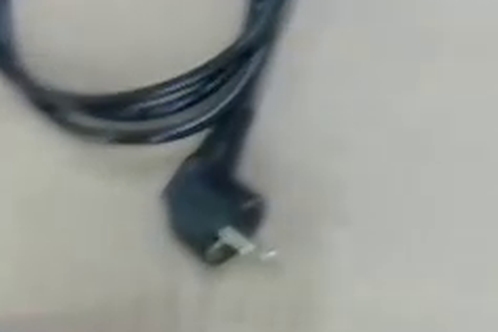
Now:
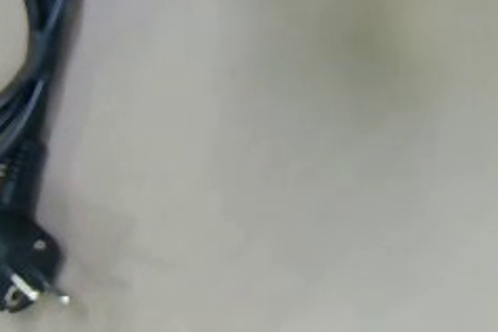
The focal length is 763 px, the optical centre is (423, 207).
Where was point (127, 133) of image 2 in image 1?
[340, 104]
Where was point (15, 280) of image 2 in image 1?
[224, 235]
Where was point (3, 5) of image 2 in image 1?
out of view
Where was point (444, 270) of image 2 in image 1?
out of view
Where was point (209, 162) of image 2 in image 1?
[419, 137]
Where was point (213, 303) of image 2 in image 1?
[412, 266]
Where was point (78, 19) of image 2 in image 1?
out of view
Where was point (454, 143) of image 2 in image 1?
out of view
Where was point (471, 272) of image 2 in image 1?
out of view
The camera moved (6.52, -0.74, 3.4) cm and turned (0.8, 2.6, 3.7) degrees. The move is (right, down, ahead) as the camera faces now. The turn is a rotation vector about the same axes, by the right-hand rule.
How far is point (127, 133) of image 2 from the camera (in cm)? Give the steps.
Same point in image 1: (340, 104)
Lens distortion: too large to triangulate
Depth ≈ 28.8 cm
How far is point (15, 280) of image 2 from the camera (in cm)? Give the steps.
Same point in image 1: (224, 235)
Lens distortion: too large to triangulate
Depth ≈ 26.2 cm
